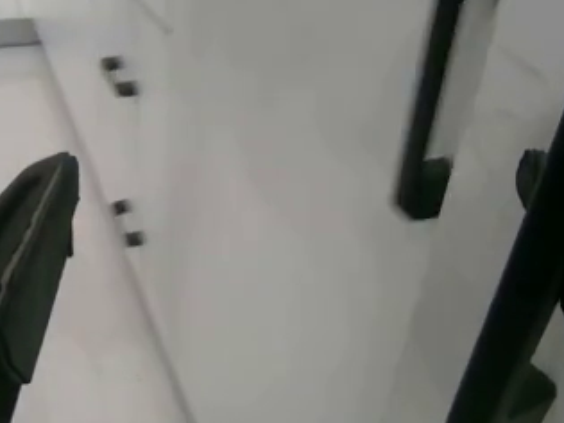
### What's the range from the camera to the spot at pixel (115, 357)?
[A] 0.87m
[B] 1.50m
[A]

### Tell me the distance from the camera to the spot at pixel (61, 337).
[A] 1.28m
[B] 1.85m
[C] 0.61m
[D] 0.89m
[D]

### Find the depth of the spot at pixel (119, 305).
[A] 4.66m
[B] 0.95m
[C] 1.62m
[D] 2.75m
[B]

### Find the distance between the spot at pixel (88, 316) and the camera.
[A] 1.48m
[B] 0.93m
[B]

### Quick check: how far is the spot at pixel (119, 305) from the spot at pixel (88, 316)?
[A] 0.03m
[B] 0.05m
[B]

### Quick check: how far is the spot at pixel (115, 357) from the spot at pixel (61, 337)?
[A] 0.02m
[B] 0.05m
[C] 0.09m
[C]

